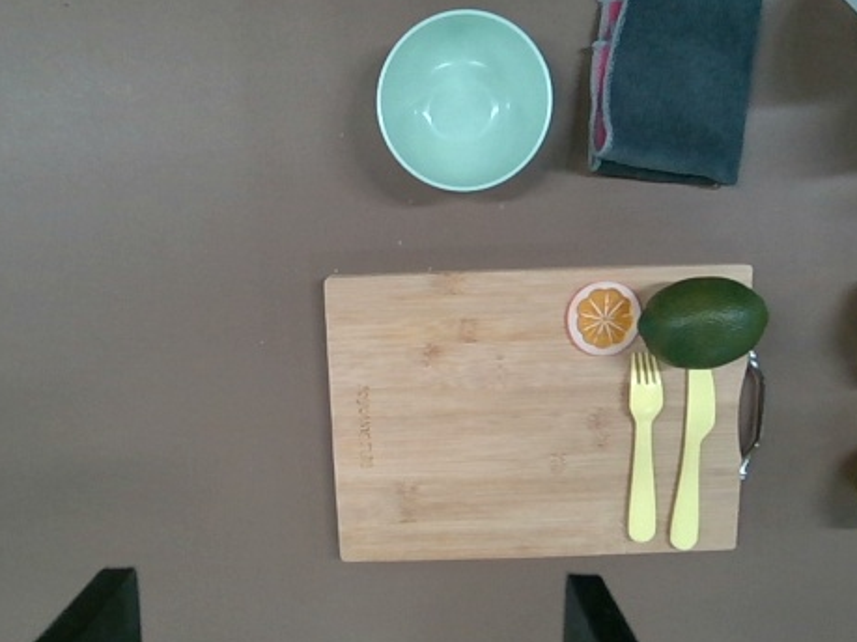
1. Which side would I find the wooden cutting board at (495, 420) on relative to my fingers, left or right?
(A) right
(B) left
A
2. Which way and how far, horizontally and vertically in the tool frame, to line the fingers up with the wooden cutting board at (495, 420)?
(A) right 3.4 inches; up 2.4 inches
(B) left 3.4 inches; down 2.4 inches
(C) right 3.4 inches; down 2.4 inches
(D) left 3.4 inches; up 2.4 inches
C
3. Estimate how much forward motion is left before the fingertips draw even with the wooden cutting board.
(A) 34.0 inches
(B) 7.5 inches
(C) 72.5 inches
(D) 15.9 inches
D
